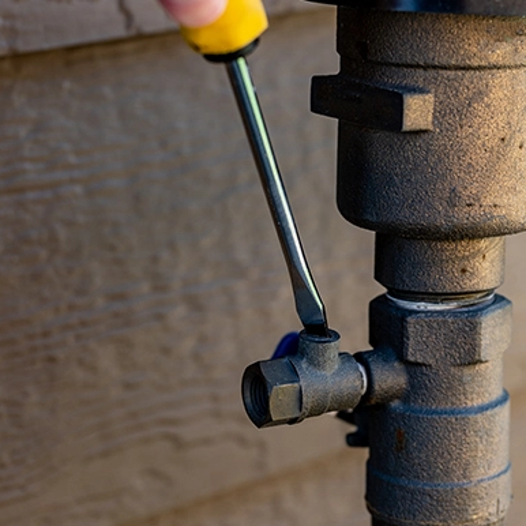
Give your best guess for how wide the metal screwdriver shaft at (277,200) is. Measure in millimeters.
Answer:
roughly 5 mm
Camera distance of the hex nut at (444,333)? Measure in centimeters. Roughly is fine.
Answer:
Around 58 cm.
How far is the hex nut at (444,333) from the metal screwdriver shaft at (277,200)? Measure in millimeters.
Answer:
~69 mm
